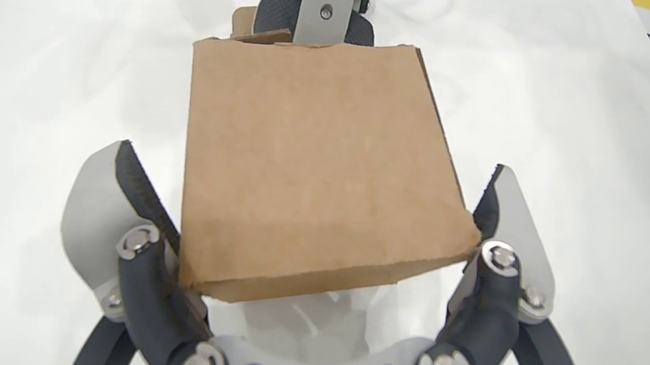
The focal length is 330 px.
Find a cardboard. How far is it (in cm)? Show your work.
Pixel: (319, 179)
Opposite edges: (185, 168), (456, 179)
Size in the image = sqrt((456 - 185)**2 + (179 - 168)**2) = 271 px
Real size ~ 7.8 cm
Distance from the camera = focal length * real size / size in the image = 330 * 7.8 / 271 = 9.5 cm
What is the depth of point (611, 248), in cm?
18.6
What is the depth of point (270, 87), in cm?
10.5
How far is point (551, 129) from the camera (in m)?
0.22
